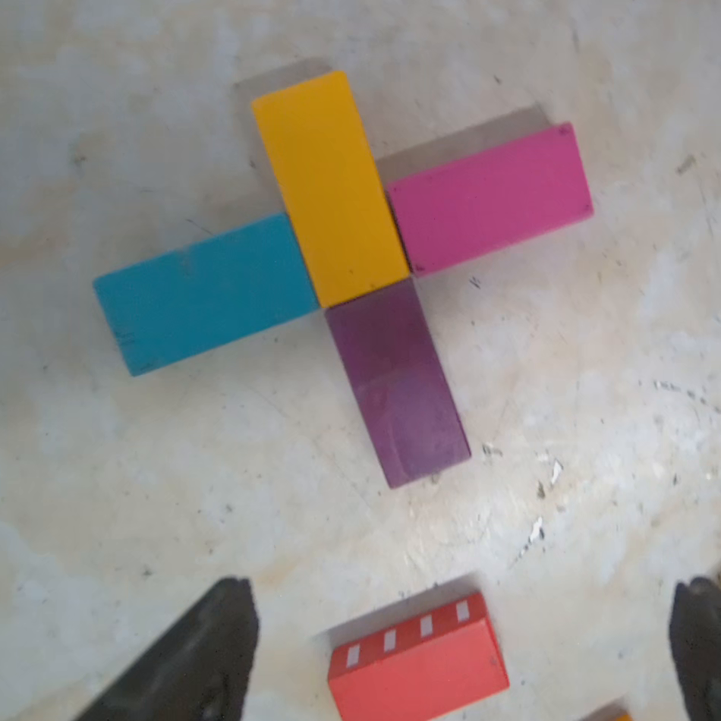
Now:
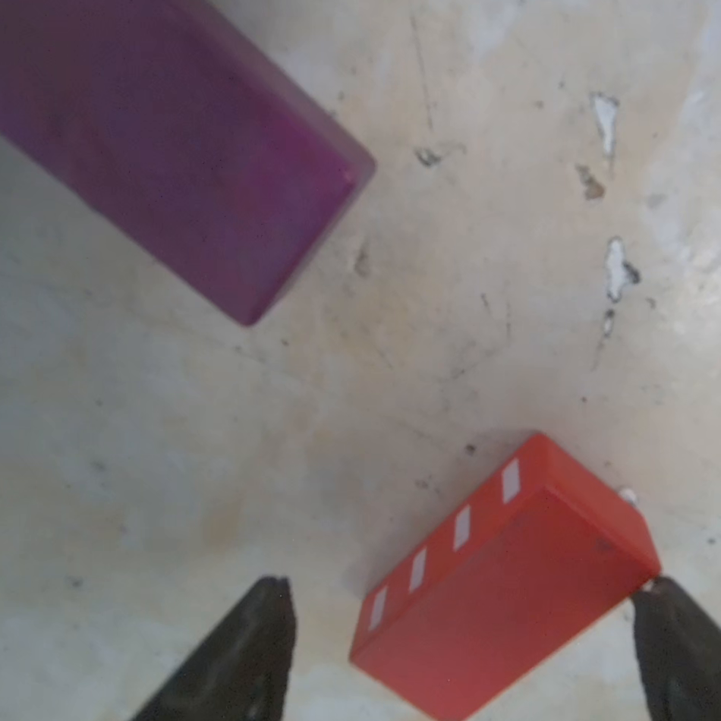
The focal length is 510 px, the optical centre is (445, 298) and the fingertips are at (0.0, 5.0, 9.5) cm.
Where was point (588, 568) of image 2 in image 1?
[484, 670]
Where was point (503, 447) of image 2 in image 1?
[455, 591]
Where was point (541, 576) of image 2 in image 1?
[455, 666]
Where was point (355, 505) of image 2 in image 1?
[359, 591]
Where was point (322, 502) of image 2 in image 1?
[344, 582]
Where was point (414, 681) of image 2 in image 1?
[354, 710]
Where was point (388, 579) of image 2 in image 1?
[361, 641]
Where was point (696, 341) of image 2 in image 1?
[553, 575]
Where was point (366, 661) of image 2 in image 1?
[336, 685]
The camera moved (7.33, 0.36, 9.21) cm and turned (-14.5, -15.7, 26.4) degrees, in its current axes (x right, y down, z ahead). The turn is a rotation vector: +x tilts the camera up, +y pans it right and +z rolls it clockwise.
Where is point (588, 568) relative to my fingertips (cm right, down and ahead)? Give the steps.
Same point in image 1: (484, 670)
Lens distortion: small, but non-square pixels can throw off triangulation
Estimated depth: about 8.5 cm
Right of the camera: about 2.4 cm
Down from the camera: about 4.2 cm
From the fingertips = (right, down, depth) - fingertips = (2.4, 4.2, 8.5) - (0.0, 5.0, 9.5) = (2.4, -0.8, -1.0) cm
Is that point where the fingertips would close? maybe
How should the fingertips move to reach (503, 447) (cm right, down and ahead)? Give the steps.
Same point in image 1: (455, 591)
Lens distortion: small, but non-square pixels can throw off triangulation
Estimated depth: about 9.4 cm
Right of the camera = (x - centre x) * depth / focal length = (503 - 445) * 9.4 / 510 = 1.1 cm
Down from the camera = (y - centre y) * depth / focal length = (447 - 298) * 9.4 / 510 = 2.7 cm
From the fingertips = (right, down, depth) - fingertips = (1.1, 2.7, 9.4) - (0.0, 5.0, 9.5) = (1.1, -2.3, -0.1) cm
Is that point where the fingertips would close? no
